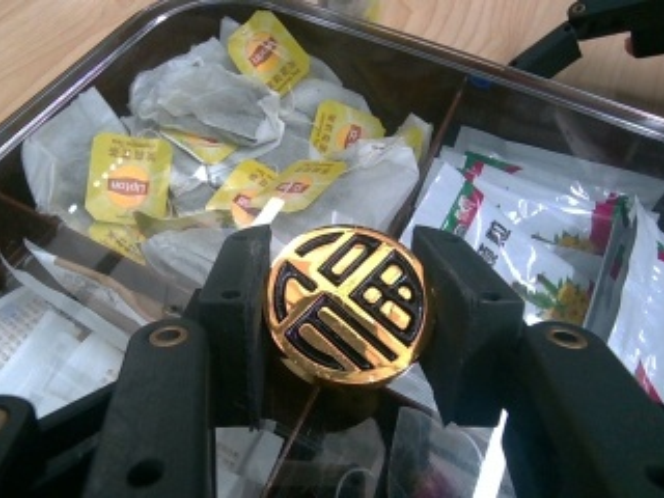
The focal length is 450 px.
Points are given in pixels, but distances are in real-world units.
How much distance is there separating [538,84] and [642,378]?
10.8 cm

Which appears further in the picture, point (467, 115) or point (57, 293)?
point (467, 115)

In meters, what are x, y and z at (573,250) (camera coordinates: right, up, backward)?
(0.082, 0.000, -0.159)

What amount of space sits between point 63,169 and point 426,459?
0.14 metres

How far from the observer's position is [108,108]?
15.7 centimetres

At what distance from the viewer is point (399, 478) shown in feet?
0.36

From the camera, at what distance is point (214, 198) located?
0.534ft

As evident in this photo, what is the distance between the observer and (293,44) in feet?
0.62

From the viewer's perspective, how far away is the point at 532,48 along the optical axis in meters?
0.24

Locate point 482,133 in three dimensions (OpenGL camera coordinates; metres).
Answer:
(0.061, 0.047, -0.190)

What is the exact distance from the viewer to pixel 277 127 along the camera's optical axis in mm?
185

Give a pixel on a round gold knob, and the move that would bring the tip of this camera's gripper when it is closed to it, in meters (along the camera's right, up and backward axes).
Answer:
(347,306), offset (0.001, -0.002, 0.037)

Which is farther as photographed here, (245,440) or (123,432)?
(245,440)

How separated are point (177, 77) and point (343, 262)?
112 millimetres

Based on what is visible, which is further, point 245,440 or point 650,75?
point 650,75

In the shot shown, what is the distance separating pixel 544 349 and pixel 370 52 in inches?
5.91

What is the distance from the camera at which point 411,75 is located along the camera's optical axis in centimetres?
18.4

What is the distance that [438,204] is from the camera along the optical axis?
0.14 metres
